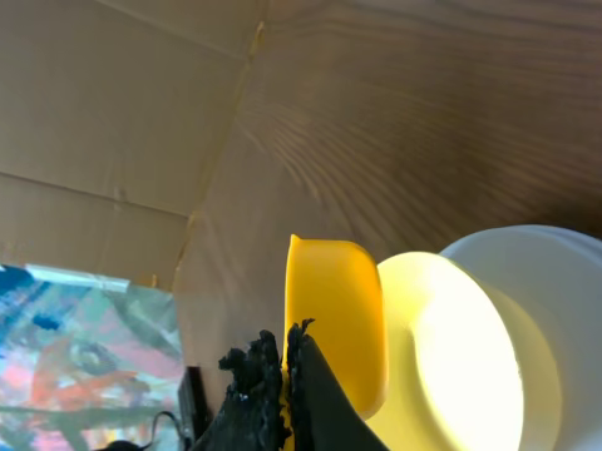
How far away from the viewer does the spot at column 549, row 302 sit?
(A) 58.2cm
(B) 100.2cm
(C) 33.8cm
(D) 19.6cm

D

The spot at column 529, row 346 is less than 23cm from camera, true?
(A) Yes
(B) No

A

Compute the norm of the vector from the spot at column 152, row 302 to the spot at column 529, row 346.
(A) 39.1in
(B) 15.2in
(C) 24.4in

A

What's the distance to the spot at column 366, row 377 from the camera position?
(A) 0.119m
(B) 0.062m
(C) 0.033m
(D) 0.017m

A

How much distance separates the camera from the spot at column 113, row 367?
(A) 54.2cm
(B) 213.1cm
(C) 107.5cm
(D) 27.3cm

C

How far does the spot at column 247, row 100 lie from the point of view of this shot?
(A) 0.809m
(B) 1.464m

A

